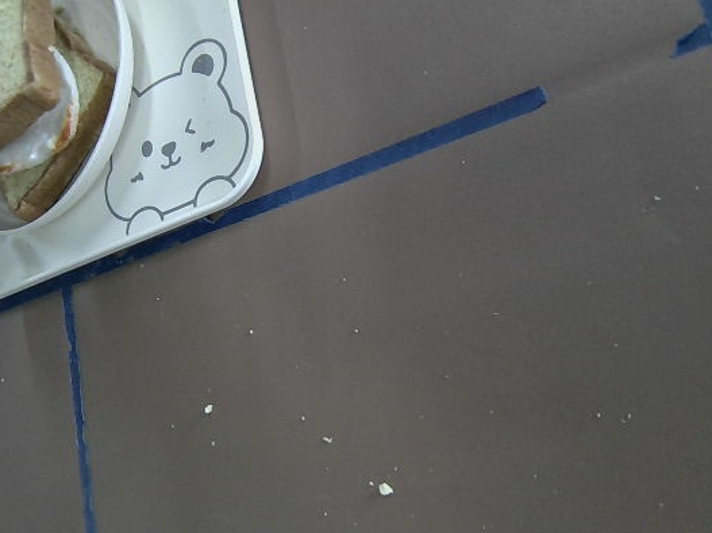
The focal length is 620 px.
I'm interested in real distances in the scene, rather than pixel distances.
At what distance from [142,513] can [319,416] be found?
138 mm

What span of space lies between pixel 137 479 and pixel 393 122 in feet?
0.849

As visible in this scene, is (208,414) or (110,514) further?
(110,514)

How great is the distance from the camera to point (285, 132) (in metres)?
0.350

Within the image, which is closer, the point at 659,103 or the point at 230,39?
the point at 659,103

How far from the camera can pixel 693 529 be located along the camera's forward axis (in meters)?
0.243

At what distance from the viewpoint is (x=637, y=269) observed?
0.860 ft

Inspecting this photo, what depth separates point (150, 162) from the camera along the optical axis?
39.2 centimetres

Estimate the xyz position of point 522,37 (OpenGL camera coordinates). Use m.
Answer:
(0.077, 0.107, -0.295)

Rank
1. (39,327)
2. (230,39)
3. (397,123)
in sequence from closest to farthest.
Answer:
1. (397,123)
2. (230,39)
3. (39,327)

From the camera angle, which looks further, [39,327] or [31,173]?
[39,327]

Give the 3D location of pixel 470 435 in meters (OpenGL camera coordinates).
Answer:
(0.052, -0.077, -0.286)

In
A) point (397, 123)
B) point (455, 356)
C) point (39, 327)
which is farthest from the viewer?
point (39, 327)

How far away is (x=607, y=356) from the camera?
0.864 feet

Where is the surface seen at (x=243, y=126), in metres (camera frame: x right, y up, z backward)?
(-0.065, 0.081, -0.362)

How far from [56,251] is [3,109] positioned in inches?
4.17

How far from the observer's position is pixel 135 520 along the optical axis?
14.57 inches

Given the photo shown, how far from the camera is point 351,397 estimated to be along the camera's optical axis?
1.031 feet

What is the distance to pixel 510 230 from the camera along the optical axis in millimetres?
288

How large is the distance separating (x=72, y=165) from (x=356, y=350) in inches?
9.00

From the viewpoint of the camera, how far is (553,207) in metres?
0.280

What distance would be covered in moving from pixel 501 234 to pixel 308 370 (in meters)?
0.121

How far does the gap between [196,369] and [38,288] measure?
15.4cm
